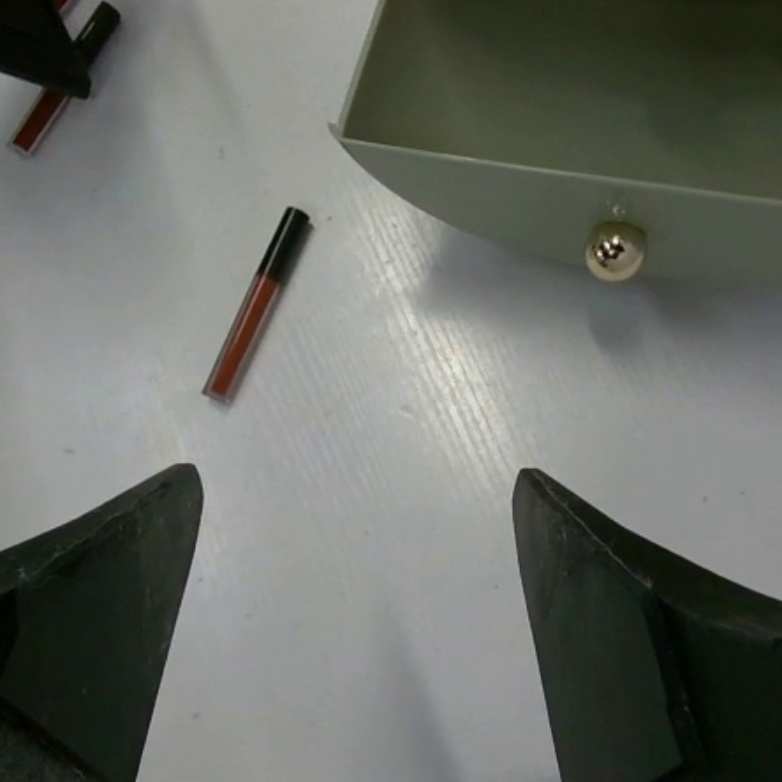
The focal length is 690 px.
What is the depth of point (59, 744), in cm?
8.7
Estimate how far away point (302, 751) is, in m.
0.30
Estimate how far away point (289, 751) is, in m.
0.30
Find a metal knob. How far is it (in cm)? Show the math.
Position in the image: (617, 245)
Opposite edges: (585, 251), (645, 251)
Apparent size = 645 - 585 = 60 px
True size ~ 2.1 cm
Depth = focal length * true size / apparent size = 690 * 2.1 / 60 = 24.1 cm
